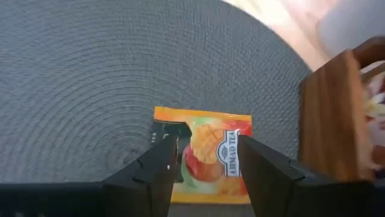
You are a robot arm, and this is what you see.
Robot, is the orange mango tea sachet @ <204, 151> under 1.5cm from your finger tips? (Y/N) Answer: N.
